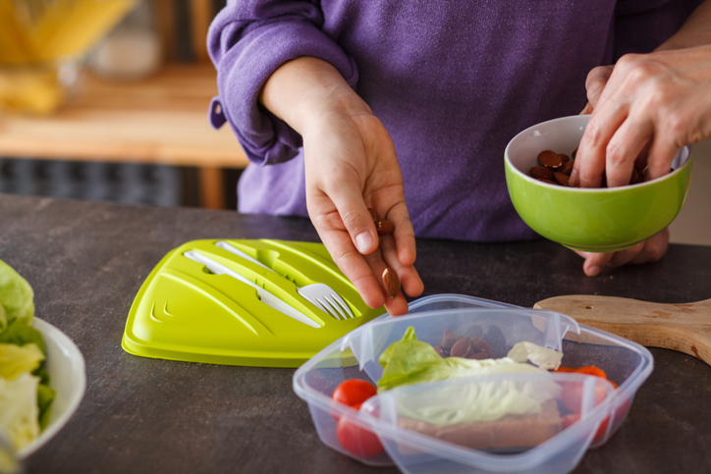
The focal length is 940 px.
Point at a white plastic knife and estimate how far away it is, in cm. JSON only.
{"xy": [251, 284], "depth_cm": 77.8}
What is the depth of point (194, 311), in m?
0.749
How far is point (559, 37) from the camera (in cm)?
85.7
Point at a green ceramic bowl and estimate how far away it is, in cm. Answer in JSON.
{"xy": [589, 205], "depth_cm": 67.2}
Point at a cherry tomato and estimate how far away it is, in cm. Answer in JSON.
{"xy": [357, 439], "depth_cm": 62.3}
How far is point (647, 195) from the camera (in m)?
0.667
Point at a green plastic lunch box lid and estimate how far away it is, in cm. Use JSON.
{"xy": [238, 308], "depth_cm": 74.8}
